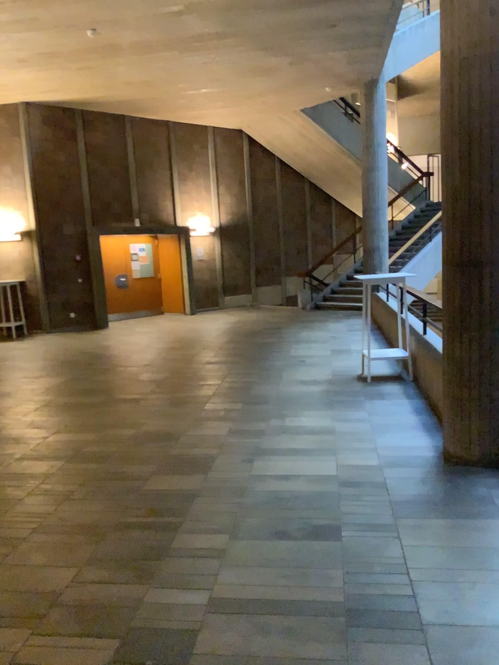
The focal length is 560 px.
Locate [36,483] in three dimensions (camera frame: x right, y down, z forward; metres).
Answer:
(-1.46, 1.09, 3.83)

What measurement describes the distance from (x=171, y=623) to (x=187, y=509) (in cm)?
103

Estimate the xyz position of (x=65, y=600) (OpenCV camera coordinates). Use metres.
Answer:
(-0.83, 1.25, 2.52)

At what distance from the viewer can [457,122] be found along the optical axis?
11.6 ft

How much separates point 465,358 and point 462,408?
1.11 ft

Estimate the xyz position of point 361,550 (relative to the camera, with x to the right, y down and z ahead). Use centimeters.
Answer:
(57, 113, 279)

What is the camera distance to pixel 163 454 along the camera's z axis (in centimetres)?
427

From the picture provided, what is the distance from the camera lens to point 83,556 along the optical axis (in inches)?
113

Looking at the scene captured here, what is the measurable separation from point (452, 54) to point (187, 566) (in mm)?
3409

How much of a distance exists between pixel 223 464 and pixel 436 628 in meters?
2.03

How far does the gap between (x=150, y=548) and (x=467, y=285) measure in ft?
8.35

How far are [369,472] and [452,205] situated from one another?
1861mm

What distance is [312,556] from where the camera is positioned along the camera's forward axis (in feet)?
9.07

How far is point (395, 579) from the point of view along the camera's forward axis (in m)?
2.55

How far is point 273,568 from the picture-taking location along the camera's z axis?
2.67 meters

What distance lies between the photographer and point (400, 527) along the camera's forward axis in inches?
118

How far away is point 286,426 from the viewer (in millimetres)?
4805

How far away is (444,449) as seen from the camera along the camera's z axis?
3902mm
